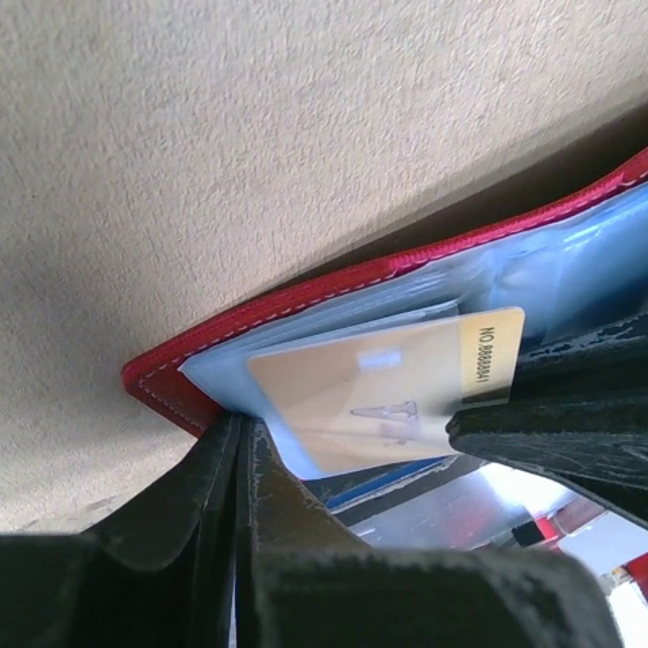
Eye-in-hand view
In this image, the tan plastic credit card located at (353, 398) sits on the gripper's right.
